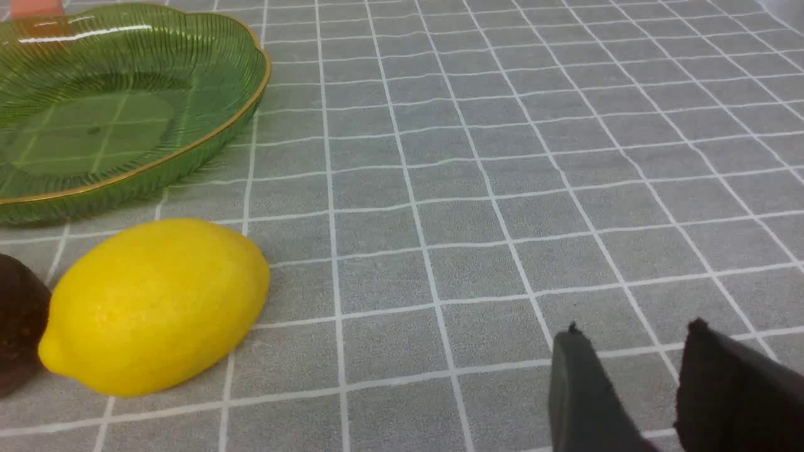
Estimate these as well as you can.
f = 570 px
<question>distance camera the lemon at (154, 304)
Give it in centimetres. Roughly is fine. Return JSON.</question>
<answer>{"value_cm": 21}</answer>
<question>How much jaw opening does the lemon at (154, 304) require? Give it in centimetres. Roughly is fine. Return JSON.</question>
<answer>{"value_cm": 7}</answer>
